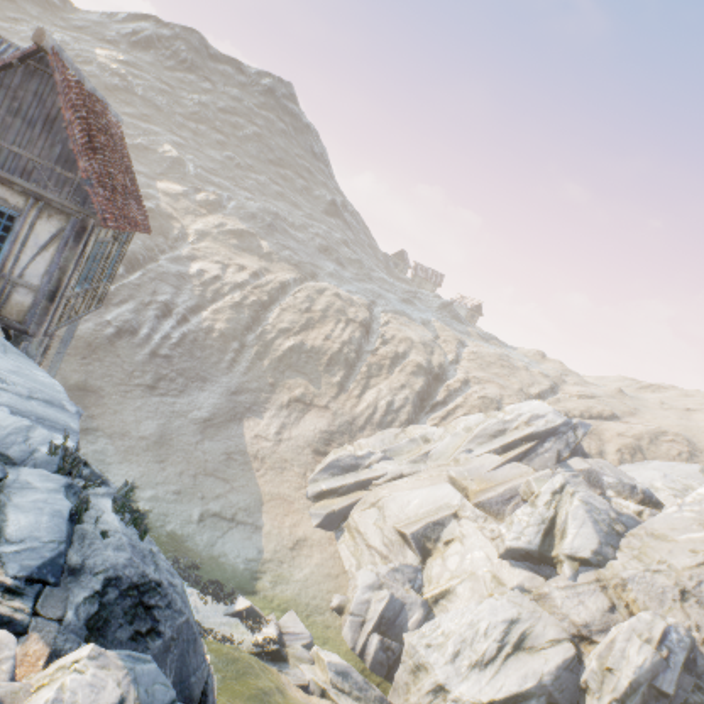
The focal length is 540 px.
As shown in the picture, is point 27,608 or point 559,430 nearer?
point 27,608

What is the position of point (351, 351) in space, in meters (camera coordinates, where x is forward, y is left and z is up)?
(47.90, 0.14, 0.22)

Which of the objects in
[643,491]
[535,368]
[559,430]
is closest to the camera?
[643,491]

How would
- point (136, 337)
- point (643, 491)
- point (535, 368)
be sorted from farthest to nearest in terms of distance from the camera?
1. point (535, 368)
2. point (136, 337)
3. point (643, 491)

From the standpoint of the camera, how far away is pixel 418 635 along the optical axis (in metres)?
22.0

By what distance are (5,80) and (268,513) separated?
78.3 feet

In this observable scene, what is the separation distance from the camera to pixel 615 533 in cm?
2567

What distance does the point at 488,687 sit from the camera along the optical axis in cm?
1956

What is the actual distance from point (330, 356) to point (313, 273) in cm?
1940

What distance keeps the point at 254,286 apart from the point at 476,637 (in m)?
36.5

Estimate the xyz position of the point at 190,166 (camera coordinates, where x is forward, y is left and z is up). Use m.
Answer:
(70.60, 21.72, 24.98)

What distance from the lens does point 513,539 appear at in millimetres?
25979

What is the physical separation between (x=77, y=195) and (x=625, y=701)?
22491 mm

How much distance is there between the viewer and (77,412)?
8.99 metres

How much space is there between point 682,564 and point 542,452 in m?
9.84

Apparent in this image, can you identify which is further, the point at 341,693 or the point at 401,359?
the point at 401,359

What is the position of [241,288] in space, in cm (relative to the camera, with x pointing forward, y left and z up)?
(4950, 1030, 600)

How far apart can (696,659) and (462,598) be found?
8.62 meters

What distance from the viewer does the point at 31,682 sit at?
13.9 feet

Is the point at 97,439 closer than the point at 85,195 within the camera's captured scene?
No

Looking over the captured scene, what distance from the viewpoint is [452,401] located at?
1829 inches

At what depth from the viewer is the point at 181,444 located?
31844 millimetres

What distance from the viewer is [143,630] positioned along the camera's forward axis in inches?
227
